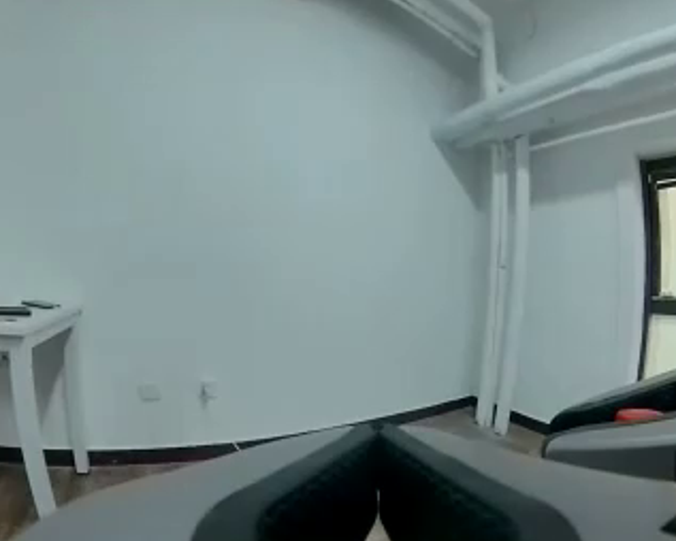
distance pixel (323, 148) and pixel (288, 133)
Answer in cm. Answer: 21
Which of pixel (510, 348) and pixel (288, 133) is the camera farther from? Answer: pixel (510, 348)
how far pixel (651, 341) from pixel (440, 111)
Answer in cm. Answer: 212
Given pixel (651, 341) and pixel (440, 111), return the one farther from the camera. Answer: pixel (440, 111)
If I'm looking through this camera, how far away is pixel (288, 348), in cm? Answer: 168
Where along the depth axis is pixel (323, 148), counting from the camera, in cm? Answer: 175
Taking depth into account, what's the distance between pixel (510, 348) and pixel (451, 280), in cm? Answer: 63
What's the camera depth reading for pixel (451, 280), in cm? Answer: 219
